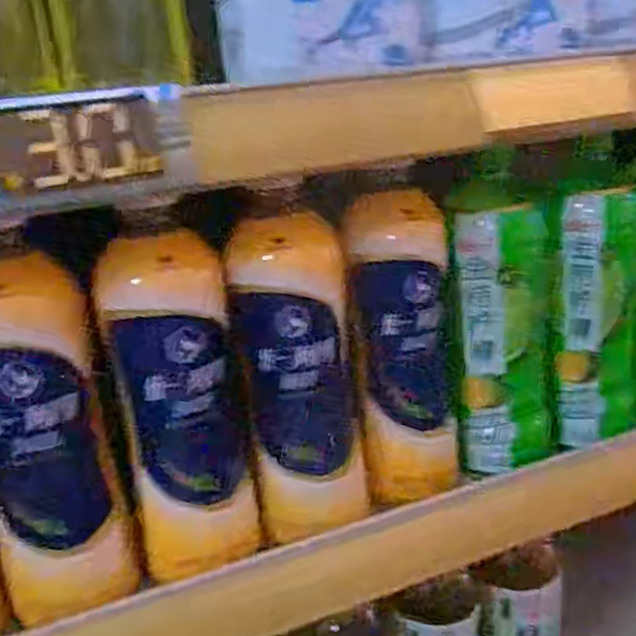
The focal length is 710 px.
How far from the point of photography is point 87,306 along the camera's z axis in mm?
340

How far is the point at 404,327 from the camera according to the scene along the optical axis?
1.298ft

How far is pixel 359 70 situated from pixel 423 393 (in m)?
0.185

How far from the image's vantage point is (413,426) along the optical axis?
0.420 m

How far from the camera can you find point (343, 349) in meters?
0.387

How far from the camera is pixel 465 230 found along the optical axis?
1.307 ft

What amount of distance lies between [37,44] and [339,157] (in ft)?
0.544

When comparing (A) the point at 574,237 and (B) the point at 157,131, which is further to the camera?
(A) the point at 574,237

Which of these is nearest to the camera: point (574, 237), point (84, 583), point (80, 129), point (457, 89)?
point (80, 129)

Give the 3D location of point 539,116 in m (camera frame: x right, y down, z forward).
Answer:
(0.110, -0.100, 0.345)

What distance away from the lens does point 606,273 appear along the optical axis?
16.61 inches

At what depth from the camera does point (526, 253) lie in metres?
0.410

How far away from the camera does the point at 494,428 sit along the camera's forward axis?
43.3cm

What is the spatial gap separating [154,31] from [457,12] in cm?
15.8

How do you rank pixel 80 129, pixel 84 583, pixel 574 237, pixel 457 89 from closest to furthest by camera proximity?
pixel 80 129, pixel 457 89, pixel 84 583, pixel 574 237

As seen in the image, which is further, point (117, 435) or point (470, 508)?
point (470, 508)

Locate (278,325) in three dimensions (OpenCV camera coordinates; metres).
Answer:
(-0.020, 0.004, 0.361)

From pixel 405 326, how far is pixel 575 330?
116 millimetres

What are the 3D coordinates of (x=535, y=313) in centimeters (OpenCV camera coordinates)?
(13.2, -0.3, 42.4)

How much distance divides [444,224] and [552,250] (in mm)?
73

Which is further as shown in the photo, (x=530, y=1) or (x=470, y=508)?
(x=470, y=508)

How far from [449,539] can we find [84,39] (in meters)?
0.348

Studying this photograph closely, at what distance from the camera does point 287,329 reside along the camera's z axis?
14.17 inches
